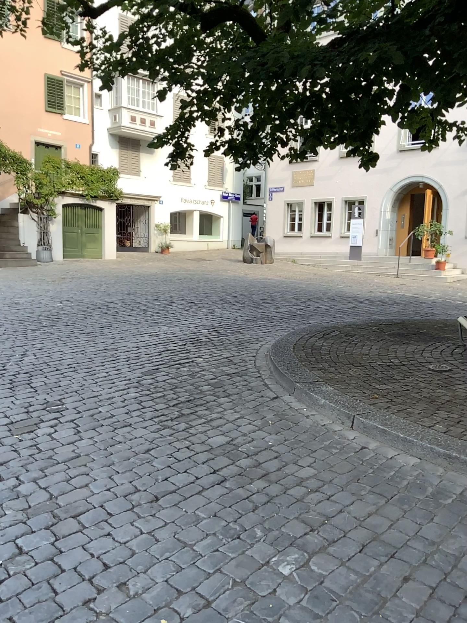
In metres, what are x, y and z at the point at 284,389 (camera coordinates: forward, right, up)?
(4.57, 0.44, -0.71)

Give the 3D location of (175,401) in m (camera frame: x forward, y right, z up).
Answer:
(4.31, -0.50, -0.77)

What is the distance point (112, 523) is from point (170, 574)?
1.62 ft

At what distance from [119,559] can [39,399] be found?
2.35m

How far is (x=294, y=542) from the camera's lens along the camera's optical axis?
2.39 metres

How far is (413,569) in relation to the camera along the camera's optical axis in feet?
7.28

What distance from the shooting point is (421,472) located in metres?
3.06

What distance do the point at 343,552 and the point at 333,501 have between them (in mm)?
434

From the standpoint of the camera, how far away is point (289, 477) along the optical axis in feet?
9.91

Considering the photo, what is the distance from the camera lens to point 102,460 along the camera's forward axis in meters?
3.20

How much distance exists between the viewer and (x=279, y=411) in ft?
13.5

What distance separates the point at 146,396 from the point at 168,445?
3.37ft

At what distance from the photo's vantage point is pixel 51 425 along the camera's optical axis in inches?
147

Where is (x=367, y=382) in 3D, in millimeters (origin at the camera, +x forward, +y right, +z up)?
(4562, 1173, -639)

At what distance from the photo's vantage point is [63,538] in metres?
2.42

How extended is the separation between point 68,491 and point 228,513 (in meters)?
0.90

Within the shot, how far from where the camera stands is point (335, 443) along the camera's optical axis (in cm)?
349

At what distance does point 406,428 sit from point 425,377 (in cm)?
133
